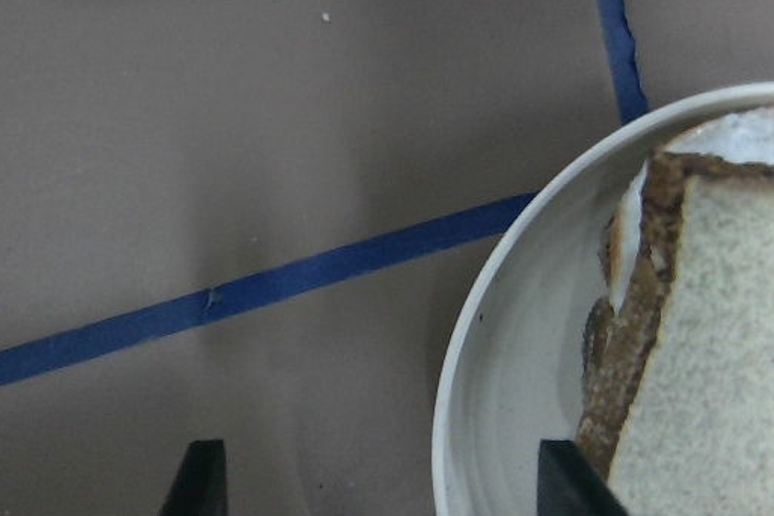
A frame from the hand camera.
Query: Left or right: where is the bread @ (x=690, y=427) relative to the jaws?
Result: right
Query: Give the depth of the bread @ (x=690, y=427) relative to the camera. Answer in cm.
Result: approx. 18 centimeters
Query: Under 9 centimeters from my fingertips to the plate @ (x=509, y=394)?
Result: yes
